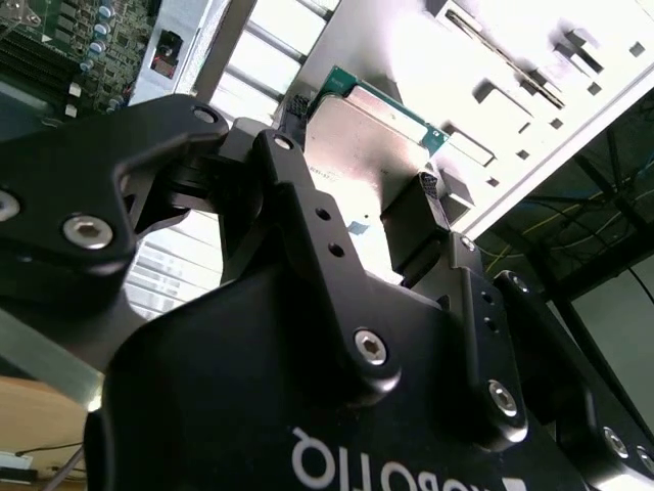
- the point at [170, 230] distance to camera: 17.8 in
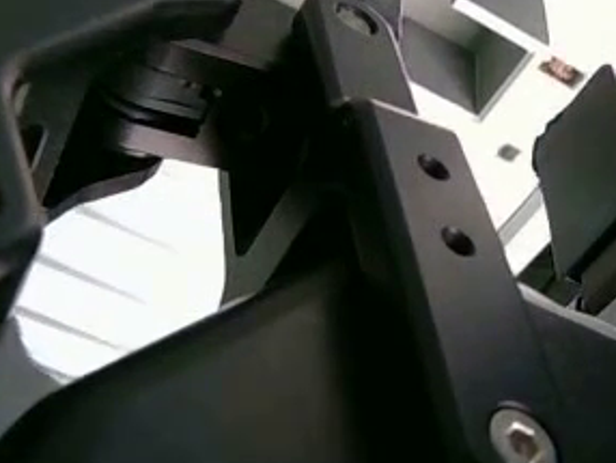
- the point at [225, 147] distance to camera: 4.6 in
